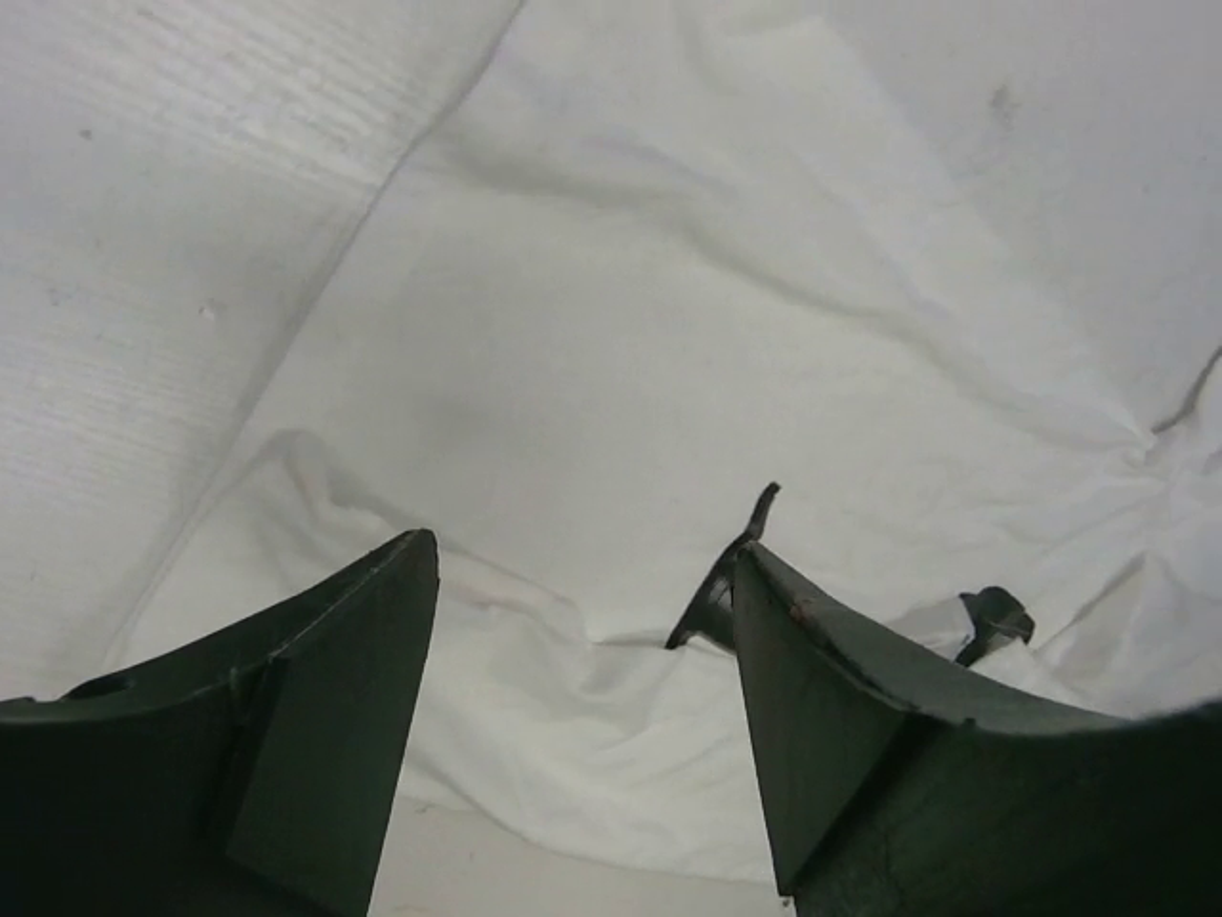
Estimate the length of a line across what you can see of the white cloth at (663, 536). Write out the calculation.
Real size ≈ 34.6 cm
Opposite edges: (497, 819), (906, 127)
Size in pixels = sqrt((906 - 497)^2 + (819 - 127)^2) = 804 px
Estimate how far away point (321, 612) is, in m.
0.100
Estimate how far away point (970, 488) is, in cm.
38.7
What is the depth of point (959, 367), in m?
0.356
